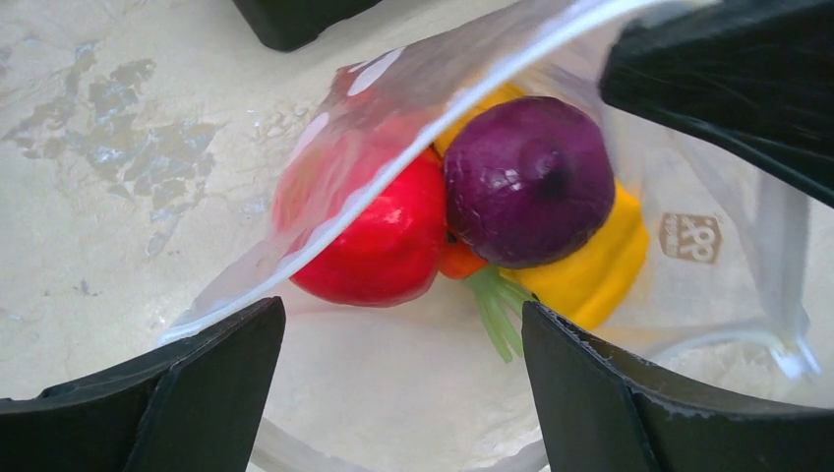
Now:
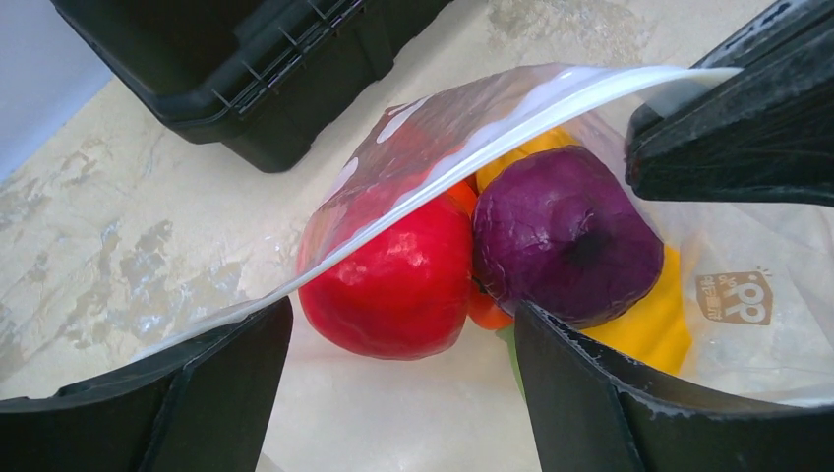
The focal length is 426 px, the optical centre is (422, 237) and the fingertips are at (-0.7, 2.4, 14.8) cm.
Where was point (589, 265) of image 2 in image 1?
[556, 200]
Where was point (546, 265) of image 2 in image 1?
[517, 205]
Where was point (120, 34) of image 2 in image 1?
out of view
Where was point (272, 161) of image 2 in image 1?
[277, 37]
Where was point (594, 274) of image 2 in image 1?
[560, 207]
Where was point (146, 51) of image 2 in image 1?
out of view
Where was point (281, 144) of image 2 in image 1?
[291, 22]
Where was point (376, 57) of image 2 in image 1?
out of view
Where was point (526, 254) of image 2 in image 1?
[499, 196]
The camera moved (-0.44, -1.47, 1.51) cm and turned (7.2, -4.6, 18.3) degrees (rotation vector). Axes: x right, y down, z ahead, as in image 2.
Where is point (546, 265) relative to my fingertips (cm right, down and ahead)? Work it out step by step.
Same point in image 1: (517, 205)
Lens distortion: small
Corrected for the turn = (517, 205) rotated by (-7.2, 4.6, -18.3) degrees = (546, 224)
Shift in y = 224 - 265 = -41 px
Pixels from centre = 224 - 237 = -13 px
Depth = (focal length · move down - pixels from centre · move ahead) / shift = (426 · (-1.47) - (-13) · 1.51) / (-41) = (-626.22 - (-19.63)) / (-41) = -606.59 / (-41) = 14.8 cm
Right of the camera = (x - centre x) · depth / focal length = (546 - 422) · 14.8 / 426 = 4.3 cm
Down from the camera = (y - centre y) · depth / focal length = (265 - 237) · 14.8 / 426 = 1.0 cm
Offset = (right, down, depth) - fingertips = (4.3, 1.0, 14.8) - (-0.7, 2.4, 14.8) = (5.0, -1.4, 0.0) cm
Between the fingers? no
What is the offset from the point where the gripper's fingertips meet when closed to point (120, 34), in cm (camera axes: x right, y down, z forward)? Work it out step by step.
Same point in image 1: out of view, so can't triangulate
Depth by eye ≈ 20.6 cm
Right of the camera ≈ -14.8 cm
Down from the camera ≈ -10.0 cm
Offset = (right, down, depth) - fingertips = (-14.8, -10.0, 20.6) - (-0.7, 2.4, 14.8) = (-14.1, -12.4, 5.8) cm
Between the fingers? no
